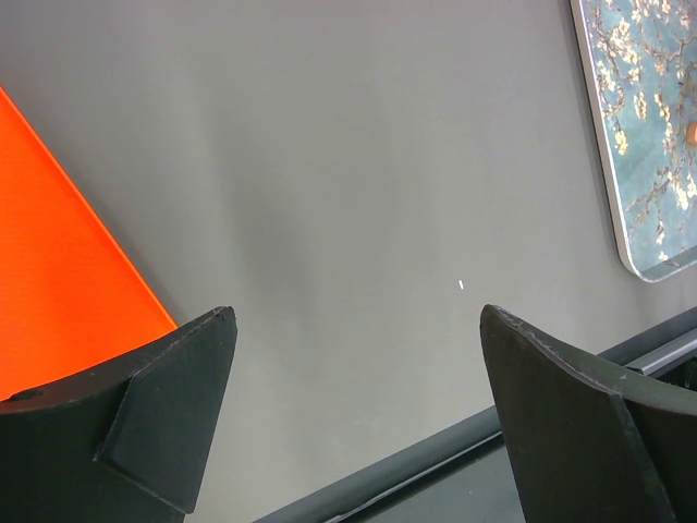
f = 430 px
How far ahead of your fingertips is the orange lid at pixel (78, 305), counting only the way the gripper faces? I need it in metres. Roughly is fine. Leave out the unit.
0.06
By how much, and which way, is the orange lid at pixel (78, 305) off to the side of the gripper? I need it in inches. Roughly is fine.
left: 7
